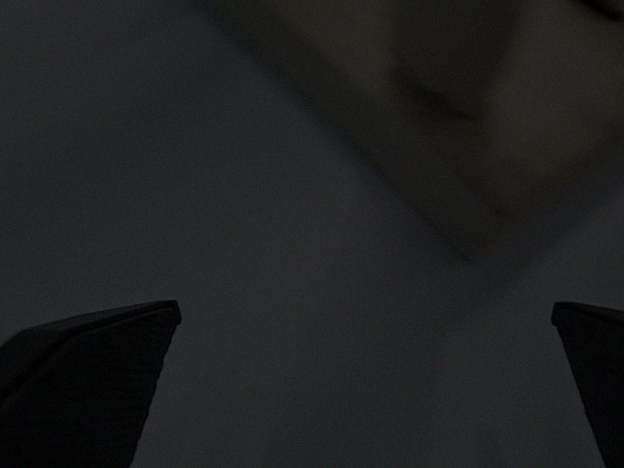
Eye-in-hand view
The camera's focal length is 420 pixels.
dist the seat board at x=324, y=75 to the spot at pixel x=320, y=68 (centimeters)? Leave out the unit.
0.3
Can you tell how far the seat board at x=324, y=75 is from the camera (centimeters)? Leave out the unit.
16.3
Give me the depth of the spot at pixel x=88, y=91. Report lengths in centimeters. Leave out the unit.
18.8
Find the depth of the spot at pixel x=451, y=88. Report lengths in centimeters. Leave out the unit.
13.2
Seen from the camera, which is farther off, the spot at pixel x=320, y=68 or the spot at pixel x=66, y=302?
spot at pixel x=320, y=68
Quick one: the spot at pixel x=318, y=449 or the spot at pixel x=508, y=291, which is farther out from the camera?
spot at pixel x=508, y=291
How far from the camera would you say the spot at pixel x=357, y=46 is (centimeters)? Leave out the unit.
15.6
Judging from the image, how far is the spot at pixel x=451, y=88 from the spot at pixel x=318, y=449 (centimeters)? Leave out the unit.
11.5
